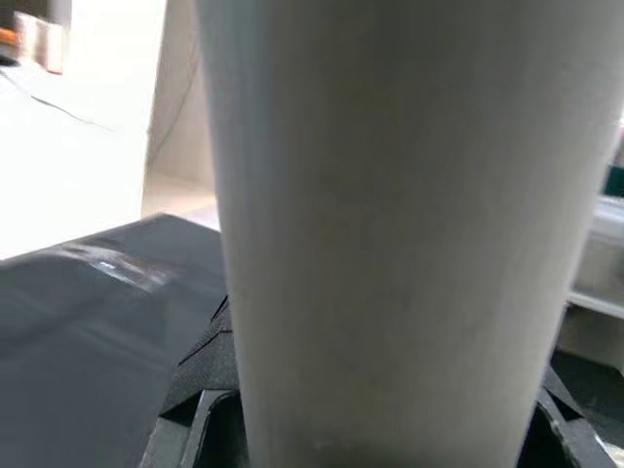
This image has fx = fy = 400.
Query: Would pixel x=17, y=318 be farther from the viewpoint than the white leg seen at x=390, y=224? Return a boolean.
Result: true
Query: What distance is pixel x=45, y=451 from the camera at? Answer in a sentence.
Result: Measured from the camera, pixel x=45, y=451 is 0.27 m away.
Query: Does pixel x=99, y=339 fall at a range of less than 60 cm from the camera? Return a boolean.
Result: true
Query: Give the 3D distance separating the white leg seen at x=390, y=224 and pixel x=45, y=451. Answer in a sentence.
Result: In the real scene, the white leg seen at x=390, y=224 and pixel x=45, y=451 are separated by 0.33 m, point to point.
